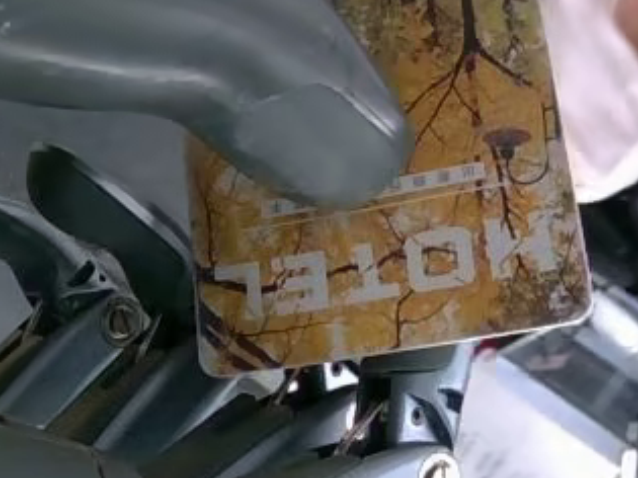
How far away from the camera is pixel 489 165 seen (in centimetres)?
12.3

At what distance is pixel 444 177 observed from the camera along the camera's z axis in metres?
0.124

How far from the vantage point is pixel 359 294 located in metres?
0.128

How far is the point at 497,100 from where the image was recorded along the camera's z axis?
4.85 inches

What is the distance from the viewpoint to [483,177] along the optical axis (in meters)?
0.124

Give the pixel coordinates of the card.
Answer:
(387,82)

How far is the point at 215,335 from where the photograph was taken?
0.132m

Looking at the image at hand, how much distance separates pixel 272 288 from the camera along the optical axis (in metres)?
0.130

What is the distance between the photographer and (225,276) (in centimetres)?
13.1
